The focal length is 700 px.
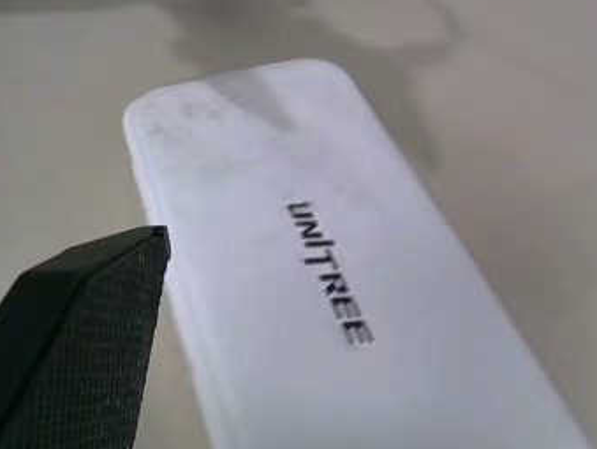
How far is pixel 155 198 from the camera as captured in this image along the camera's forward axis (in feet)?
0.810

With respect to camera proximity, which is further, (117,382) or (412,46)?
(412,46)

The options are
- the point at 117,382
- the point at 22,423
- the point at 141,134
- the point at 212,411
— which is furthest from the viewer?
the point at 141,134

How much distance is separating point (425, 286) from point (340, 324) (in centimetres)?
3.0

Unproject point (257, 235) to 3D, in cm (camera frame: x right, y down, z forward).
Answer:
(-1.3, 0.3, 23.3)

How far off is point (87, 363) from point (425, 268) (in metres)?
0.160

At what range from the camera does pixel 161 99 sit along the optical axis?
0.921 ft

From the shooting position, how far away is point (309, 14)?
13.44 inches

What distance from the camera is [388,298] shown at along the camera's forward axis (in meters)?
0.214

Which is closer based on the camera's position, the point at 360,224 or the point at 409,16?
the point at 360,224

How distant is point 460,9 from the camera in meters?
0.343

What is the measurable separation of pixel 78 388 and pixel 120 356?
13 millimetres

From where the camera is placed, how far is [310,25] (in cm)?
33.5

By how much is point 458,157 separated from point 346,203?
0.051 m

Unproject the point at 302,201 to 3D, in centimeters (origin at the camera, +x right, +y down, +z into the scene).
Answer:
(0.2, -0.8, 24.2)

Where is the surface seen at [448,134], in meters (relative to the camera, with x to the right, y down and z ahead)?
(0.059, -0.036, 0.270)

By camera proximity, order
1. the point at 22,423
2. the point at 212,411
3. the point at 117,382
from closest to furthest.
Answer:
the point at 22,423 → the point at 117,382 → the point at 212,411

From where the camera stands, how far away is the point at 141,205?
25.3 cm

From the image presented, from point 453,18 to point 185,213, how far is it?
0.180m

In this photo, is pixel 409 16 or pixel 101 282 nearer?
pixel 101 282

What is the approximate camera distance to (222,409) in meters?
0.196

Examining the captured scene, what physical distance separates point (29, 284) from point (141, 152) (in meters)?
0.190

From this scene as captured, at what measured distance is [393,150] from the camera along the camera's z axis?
0.844ft
